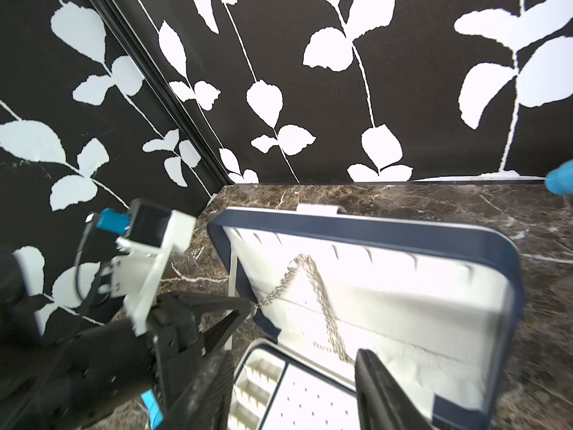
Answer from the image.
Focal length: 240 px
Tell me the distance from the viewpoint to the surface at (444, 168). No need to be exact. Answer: about 17 in
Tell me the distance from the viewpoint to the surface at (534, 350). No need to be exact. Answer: about 9 in
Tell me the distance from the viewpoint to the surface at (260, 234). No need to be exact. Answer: about 8 in
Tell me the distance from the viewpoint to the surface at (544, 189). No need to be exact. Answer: about 14 in
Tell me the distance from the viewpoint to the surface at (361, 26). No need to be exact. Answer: about 14 in
